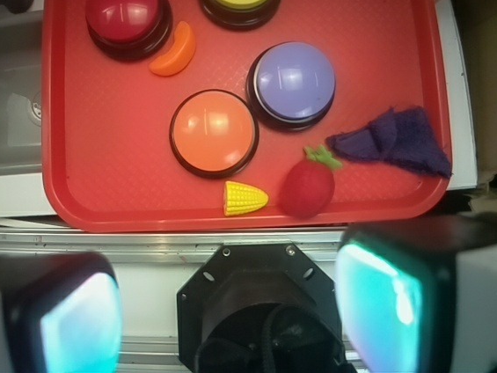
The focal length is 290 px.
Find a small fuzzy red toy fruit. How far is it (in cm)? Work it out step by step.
Position in the image: (307, 186)
Opposite edges: (293, 216), (320, 164)
Size in pixels = √((320 − 293)² + (216 − 164)²) = 59 px
Real size ≈ 5.4 cm
Depth = focal length × real size / size in pixels = 290 × 5.4 / 59 = 26.5 cm
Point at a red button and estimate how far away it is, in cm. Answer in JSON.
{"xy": [123, 7], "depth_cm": 26.0}
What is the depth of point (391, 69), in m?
0.300
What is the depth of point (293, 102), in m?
0.265
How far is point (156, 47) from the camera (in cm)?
28.4
